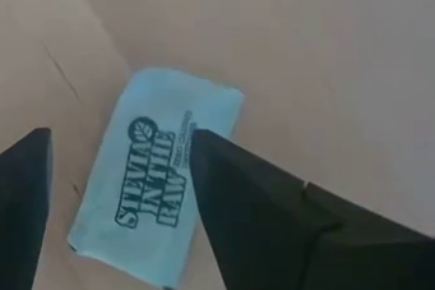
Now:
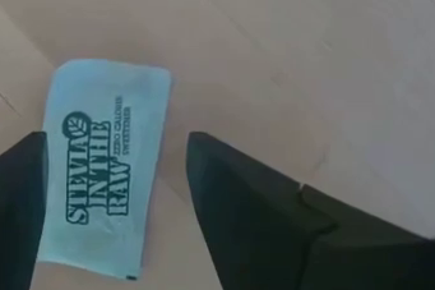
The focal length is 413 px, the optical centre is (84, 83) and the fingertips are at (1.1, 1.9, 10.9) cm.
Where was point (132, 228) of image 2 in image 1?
[178, 241]
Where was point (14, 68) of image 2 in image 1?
[90, 64]
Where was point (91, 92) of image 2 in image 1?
[162, 101]
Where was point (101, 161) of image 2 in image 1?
[160, 170]
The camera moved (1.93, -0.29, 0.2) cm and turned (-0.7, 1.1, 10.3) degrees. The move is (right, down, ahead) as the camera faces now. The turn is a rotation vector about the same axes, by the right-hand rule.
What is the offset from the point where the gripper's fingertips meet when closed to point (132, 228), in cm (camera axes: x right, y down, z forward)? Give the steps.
Same point in image 1: (178, 241)
Lens distortion: small
Without the rotation = (178, 241) rotated by (0.7, -1.1, -10.3) degrees = (195, 216)
Disparity in x = 195 - 132 = 63 px
Pixels from centre = 195 - 84 = 111 px
Depth = (focal length × move right - pixels from centre × move ahead) / disparity = (413 × 1.93 - 111 × 0.2) / 63 = (797.09 - 22.2) / 63 = 774.89 / 63 = 12.3 cm
Right of the camera = (x - centre x) × depth / focal length = (132 - 84) × 12.3 / 413 = 1.4 cm
Down from the camera = (y - centre y) × depth / focal length = (228 - 83) × 12.3 / 413 = 4.3 cm
Offset = (right, down, depth) - fingertips = (1.4, 4.3, 12.3) - (1.1, 1.9, 10.9) = (0.3, 2.4, 1.4) cm
Between the fingers? no
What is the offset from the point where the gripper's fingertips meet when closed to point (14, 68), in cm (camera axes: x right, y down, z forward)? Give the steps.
Same point in image 1: (90, 64)
Lens distortion: small
Without the rotation = (90, 64) rotated by (0.7, -1.1, -10.3) degrees = (78, 59)
Disparity in x = 78 - 14 = 64 px
Pixels from centre = 78 - 84 = -6 px
Depth = (focal length × move right - pixels from centre × move ahead) / disparity = (413 × 1.93 - (-6) × 0.2) / 64 = (797.09 - (-1.2)) / 64 = 798.29 / 64 = 12.5 cm
Right of the camera = (x - centre x) × depth / focal length = (14 - 84) × 12.5 / 413 = -2.1 cm
Down from the camera = (y - centre y) × depth / focal length = (68 - 83) × 12.5 / 413 = -0.5 cm
Offset = (right, down, depth) - fingertips = (-2.1, -0.5, 12.5) - (1.1, 1.9, 10.9) = (-3.2, -2.4, 1.6) cm
Between the fingers? no
